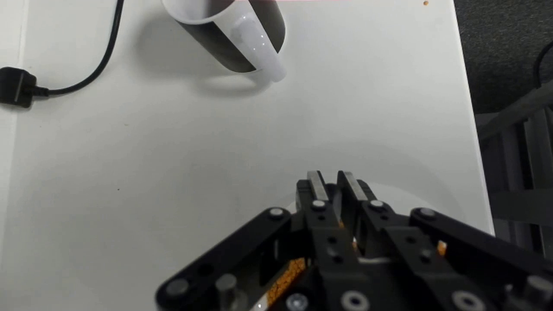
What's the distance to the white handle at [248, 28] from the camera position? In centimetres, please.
24.9
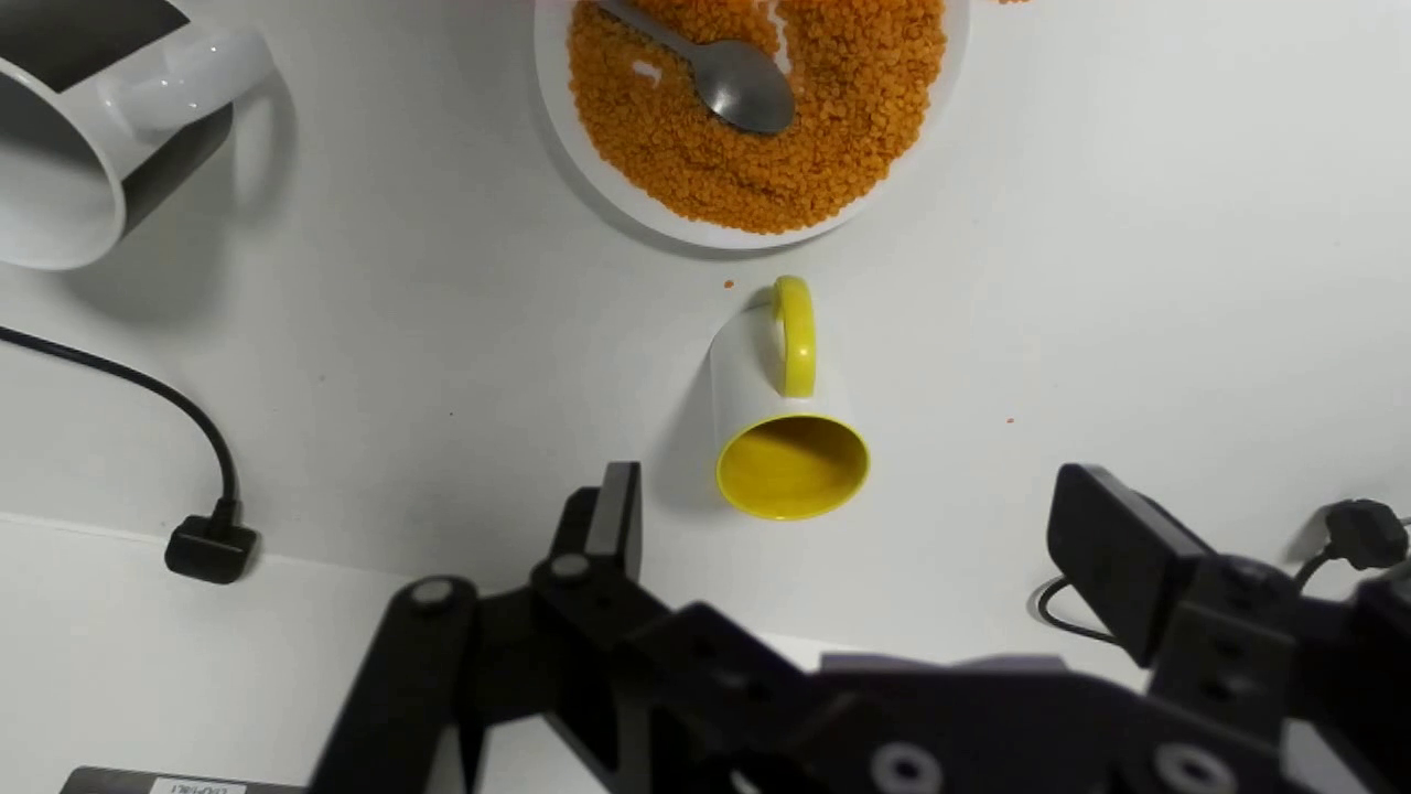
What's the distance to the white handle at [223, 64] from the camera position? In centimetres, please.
29.6
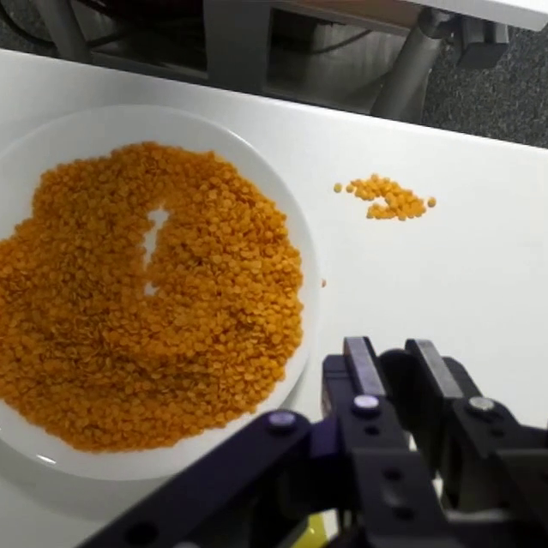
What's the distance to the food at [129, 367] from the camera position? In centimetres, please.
28.8
